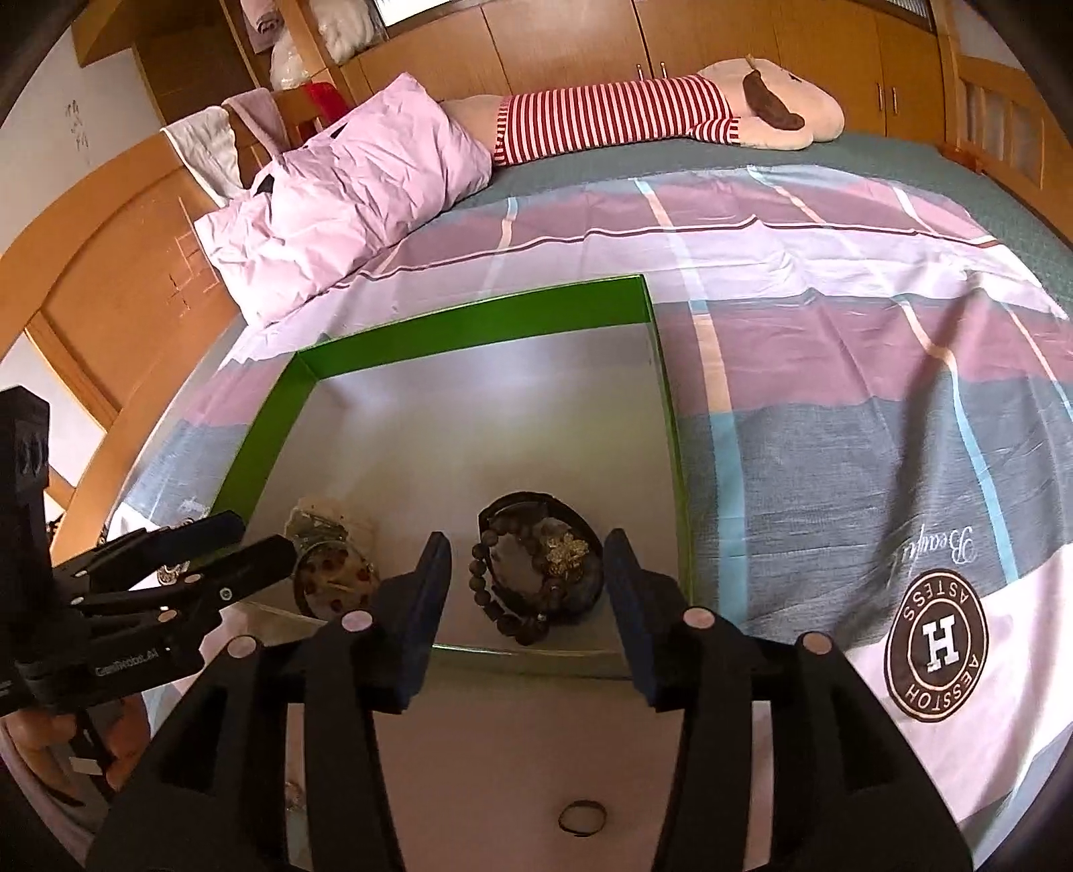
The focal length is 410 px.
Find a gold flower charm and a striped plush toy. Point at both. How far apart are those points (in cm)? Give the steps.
Gold flower charm: pixel (568, 552), depth ≈ 18.7 cm
Striped plush toy: pixel (731, 110), depth ≈ 57.2 cm
Difference across the image ≈ 82.9 cm
Depth difference = 57.2 − 18.7 = 38.5 cm
Distance = √(difference across the image² + depth difference²) = √(82.9² + 38.5²) = 91.4 cm
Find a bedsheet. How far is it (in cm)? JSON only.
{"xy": [870, 367], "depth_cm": 21.4}
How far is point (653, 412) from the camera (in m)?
0.25
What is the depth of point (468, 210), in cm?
60.7
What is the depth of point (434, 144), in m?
0.59
